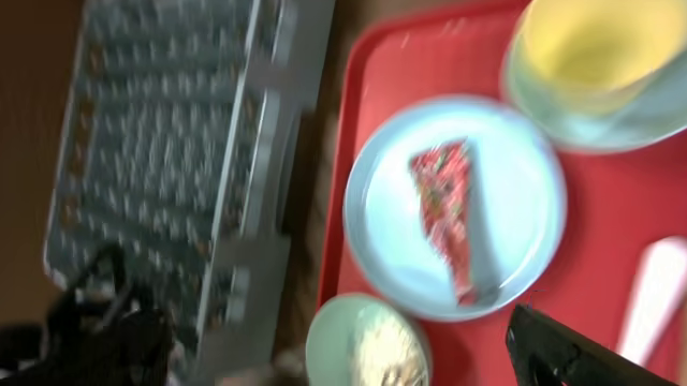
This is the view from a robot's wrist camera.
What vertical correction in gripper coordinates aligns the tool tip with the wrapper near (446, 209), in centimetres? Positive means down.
7.2
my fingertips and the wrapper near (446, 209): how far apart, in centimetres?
23.6
